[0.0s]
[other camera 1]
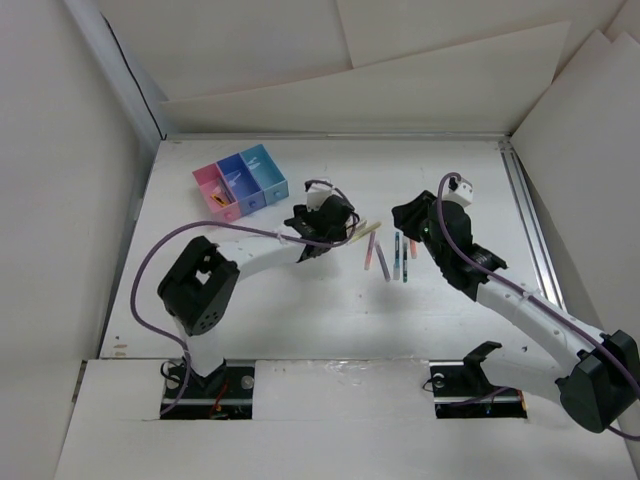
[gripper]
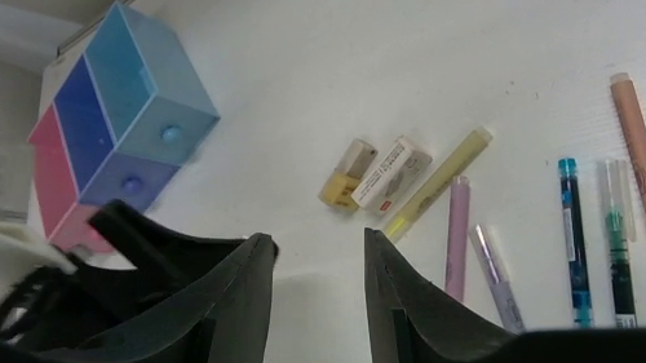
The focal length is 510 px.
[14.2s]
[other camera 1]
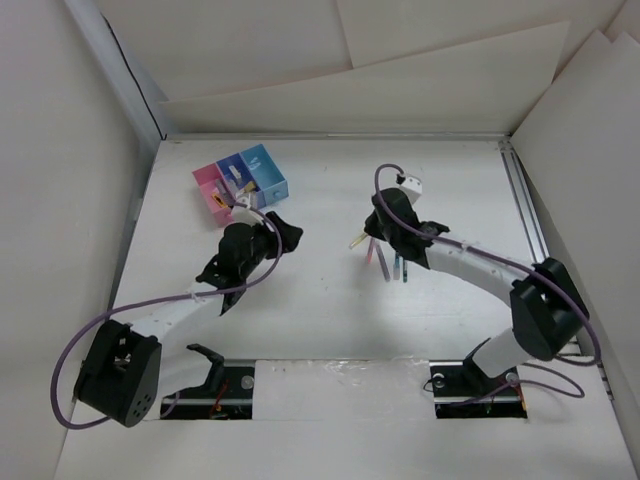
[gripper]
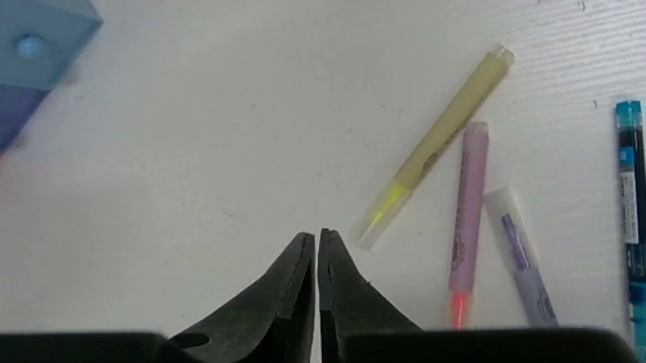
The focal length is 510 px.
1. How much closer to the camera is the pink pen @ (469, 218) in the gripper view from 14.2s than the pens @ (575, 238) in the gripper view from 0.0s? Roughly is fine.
4 cm
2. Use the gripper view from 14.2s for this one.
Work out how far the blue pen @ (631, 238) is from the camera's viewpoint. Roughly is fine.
21 cm
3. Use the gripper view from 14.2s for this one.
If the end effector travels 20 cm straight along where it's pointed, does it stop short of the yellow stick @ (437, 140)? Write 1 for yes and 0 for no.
0
